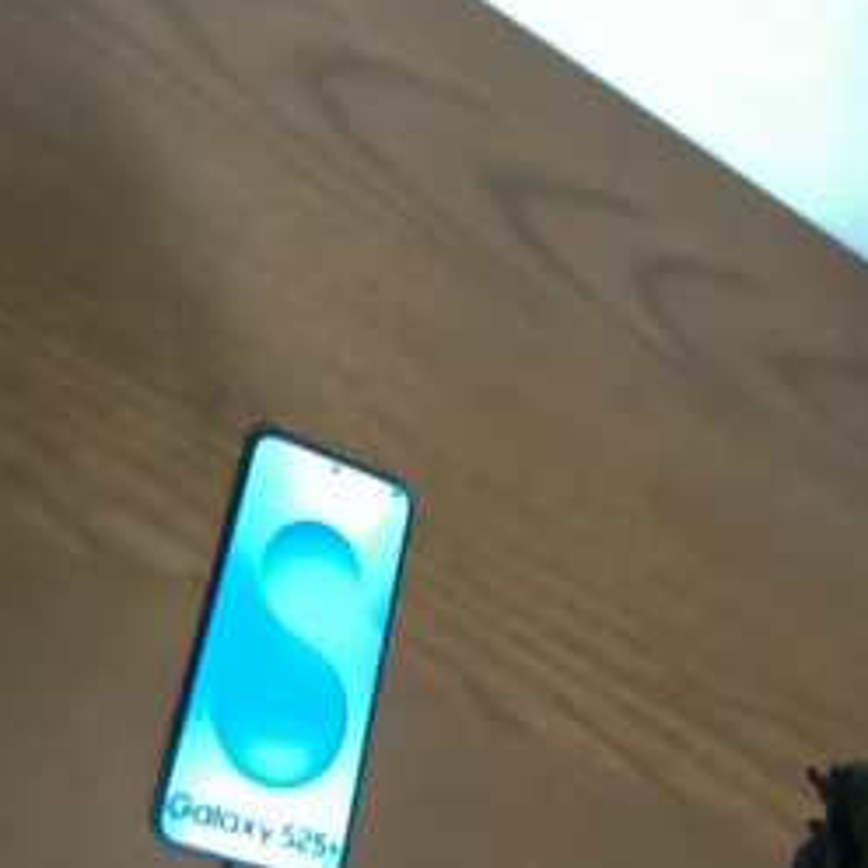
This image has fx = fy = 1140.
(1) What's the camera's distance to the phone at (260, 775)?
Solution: around 40.4 cm
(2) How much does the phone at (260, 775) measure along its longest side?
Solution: around 15.4 cm
